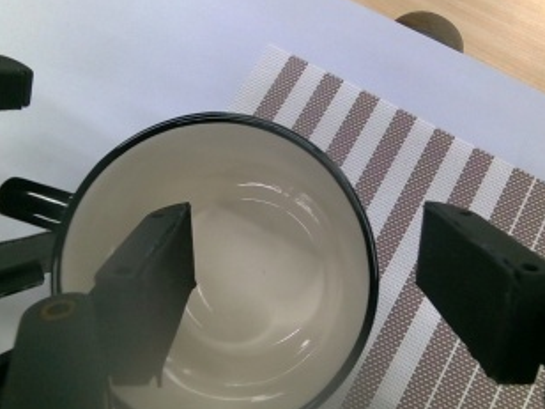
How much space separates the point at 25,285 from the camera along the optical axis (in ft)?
0.427

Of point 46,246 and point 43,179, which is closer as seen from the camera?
point 46,246

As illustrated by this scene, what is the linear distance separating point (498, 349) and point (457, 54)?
0.198 m

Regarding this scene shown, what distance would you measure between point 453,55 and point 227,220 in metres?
0.160

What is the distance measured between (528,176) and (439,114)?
5.7 cm

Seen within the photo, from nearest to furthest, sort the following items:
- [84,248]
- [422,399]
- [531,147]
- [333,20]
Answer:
[84,248] < [422,399] < [531,147] < [333,20]

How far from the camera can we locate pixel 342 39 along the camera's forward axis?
0.225m

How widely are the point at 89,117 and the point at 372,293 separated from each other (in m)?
0.192

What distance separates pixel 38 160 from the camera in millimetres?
216

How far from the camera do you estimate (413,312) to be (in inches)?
7.55

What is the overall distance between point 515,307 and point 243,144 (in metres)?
0.086

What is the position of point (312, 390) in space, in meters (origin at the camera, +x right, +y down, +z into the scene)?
(0.010, 0.048, 0.099)

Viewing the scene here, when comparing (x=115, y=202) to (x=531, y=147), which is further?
(x=531, y=147)

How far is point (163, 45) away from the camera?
229mm

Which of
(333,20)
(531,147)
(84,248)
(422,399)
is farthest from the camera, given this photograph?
(333,20)

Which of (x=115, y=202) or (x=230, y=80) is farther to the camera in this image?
(x=230, y=80)

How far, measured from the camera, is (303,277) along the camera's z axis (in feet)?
0.635

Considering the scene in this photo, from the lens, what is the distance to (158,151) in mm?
119

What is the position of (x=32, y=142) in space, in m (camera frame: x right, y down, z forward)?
(-0.137, -0.035, 0.219)

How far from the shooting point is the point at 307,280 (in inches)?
7.57

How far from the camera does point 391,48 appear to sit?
0.223m

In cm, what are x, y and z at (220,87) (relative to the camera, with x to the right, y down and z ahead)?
(-3.0, -6.7, 22.1)

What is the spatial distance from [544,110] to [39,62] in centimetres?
29.3
